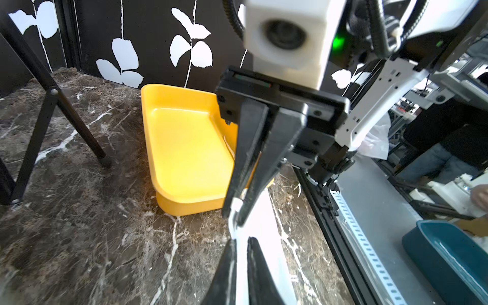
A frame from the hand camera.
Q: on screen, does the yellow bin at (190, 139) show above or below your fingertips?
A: Above
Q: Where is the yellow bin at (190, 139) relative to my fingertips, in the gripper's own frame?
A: Left by 13.4 centimetres, down by 10.3 centimetres and forward by 36.6 centimetres
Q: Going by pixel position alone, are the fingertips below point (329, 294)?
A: No
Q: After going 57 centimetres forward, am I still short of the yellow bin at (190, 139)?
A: No
